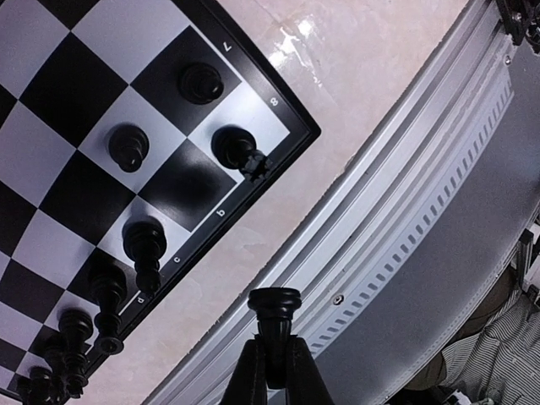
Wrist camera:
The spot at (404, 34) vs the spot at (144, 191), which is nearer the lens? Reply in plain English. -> The closer one is the spot at (144, 191).
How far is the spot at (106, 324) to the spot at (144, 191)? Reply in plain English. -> I'd say 2.3 in.
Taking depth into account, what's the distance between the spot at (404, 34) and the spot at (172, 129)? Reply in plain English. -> Somewhere around 5.9 in.
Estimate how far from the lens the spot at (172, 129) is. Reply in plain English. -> 4.4 in.
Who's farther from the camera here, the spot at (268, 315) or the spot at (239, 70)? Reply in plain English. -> My answer is the spot at (239, 70).
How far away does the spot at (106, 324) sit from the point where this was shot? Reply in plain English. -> 4.0 in from the camera.
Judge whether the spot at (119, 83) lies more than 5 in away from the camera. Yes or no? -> No.
